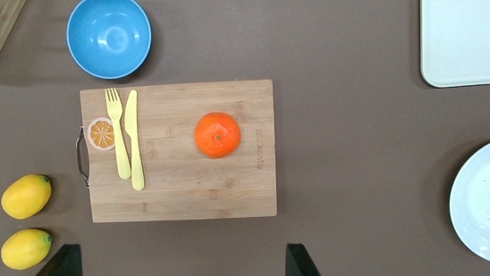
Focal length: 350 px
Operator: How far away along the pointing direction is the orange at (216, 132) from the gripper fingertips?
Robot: 372 millimetres ahead.
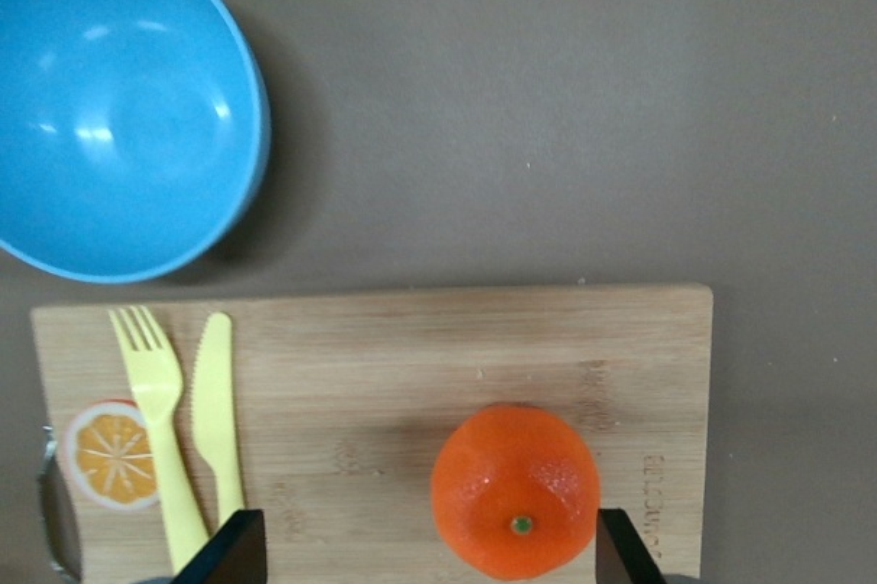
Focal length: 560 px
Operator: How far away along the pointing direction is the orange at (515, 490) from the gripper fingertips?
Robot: 56 millimetres ahead.
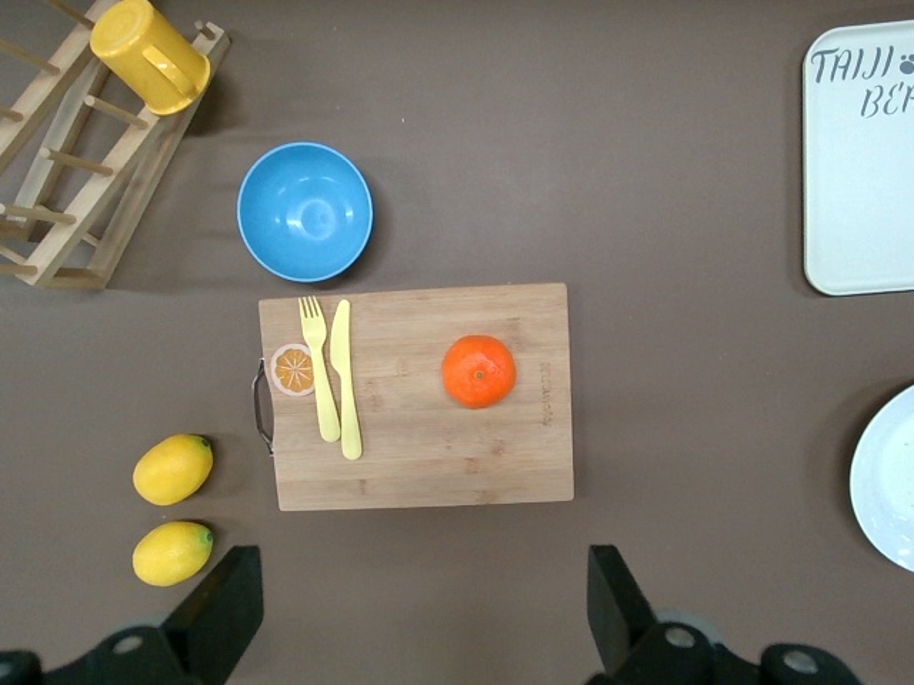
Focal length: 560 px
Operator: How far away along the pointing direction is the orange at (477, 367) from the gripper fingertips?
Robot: 371 millimetres ahead.
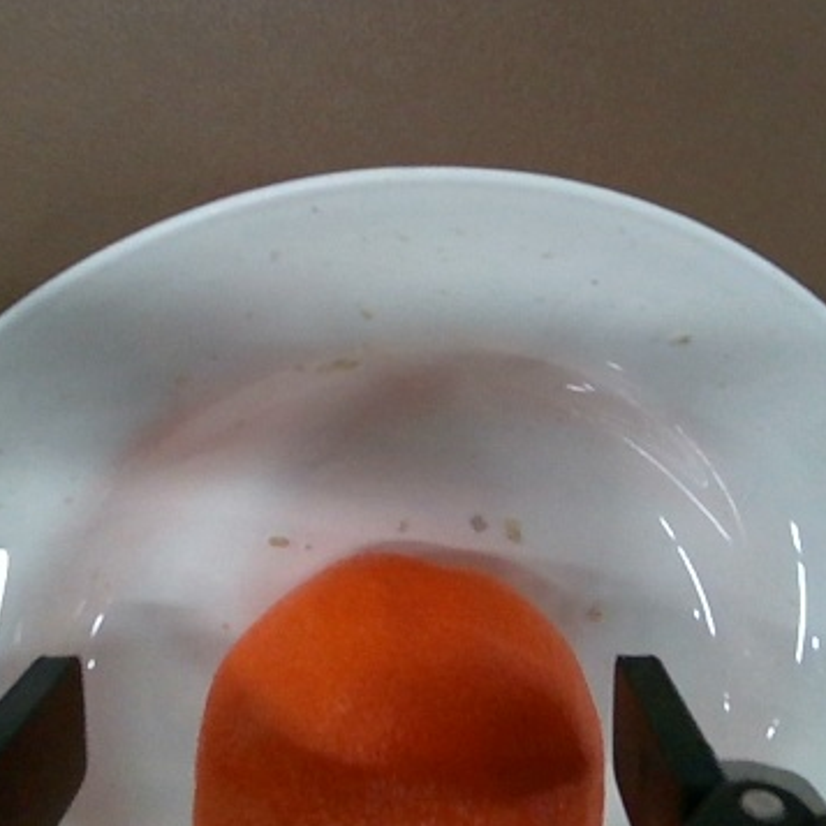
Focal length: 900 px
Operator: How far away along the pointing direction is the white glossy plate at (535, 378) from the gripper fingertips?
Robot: 17 millimetres ahead.
